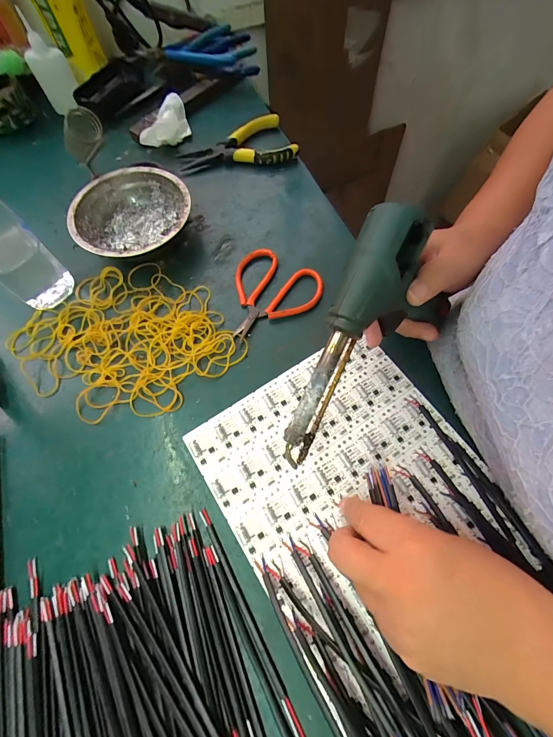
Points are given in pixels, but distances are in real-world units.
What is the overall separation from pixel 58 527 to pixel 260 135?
475mm

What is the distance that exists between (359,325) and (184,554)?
0.707 feet

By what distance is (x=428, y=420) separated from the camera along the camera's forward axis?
0.279 meters

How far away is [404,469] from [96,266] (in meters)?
0.375

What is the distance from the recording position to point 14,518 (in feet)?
0.836

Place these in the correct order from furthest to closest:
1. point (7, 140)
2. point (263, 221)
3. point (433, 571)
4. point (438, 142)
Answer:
point (438, 142) → point (7, 140) → point (263, 221) → point (433, 571)

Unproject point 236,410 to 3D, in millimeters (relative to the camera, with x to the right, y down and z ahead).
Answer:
(-37, 39, 288)

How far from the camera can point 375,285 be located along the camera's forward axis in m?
0.200

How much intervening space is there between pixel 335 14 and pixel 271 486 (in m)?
0.587

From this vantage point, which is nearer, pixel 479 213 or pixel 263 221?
pixel 479 213

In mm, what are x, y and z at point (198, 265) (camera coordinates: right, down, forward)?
(-88, -117, 354)

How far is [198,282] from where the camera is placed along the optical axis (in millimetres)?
346

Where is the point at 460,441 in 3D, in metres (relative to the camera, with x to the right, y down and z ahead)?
(0.160, 0.063, 0.272)

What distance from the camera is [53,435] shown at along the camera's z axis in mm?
284

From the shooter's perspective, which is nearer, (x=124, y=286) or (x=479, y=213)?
(x=479, y=213)

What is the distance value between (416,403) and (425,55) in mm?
721

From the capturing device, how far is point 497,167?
11.11 inches

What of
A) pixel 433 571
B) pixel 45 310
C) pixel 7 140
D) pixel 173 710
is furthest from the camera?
pixel 7 140

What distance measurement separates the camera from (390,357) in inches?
12.02

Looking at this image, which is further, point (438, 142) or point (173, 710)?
point (438, 142)

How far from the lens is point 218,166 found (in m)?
0.397

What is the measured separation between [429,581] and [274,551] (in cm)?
11.8

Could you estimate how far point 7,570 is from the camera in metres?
0.240
